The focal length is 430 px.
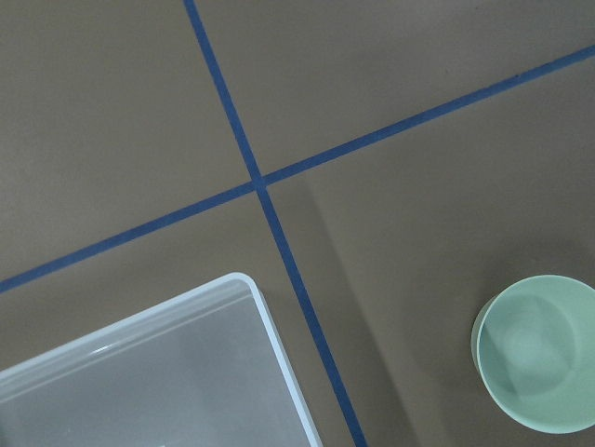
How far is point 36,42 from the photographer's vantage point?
16.63 inches

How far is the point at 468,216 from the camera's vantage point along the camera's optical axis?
393 mm

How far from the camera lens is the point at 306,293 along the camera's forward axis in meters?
0.387

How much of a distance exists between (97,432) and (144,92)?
310 millimetres

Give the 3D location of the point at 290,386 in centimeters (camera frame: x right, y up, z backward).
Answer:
(-0.5, -11.1, -29.9)

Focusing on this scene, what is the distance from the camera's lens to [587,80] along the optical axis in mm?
407

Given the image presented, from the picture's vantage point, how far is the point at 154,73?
0.416m

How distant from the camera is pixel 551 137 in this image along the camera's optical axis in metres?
0.401

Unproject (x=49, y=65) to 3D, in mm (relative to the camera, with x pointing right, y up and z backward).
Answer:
(-241, 156, -419)

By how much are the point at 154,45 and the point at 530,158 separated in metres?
0.372

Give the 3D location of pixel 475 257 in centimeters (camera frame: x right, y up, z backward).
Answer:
(15.9, -2.8, -38.8)

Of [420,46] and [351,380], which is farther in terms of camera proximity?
[420,46]

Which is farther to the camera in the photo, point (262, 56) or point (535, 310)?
point (262, 56)

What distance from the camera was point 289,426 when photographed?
14.65 inches

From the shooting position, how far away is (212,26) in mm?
421

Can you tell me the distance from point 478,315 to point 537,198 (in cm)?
12.0

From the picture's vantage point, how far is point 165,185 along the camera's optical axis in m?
0.402

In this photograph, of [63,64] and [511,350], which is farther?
[63,64]

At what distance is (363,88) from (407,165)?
0.277 ft

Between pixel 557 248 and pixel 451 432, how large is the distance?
0.188 m

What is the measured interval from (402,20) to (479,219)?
0.204 m
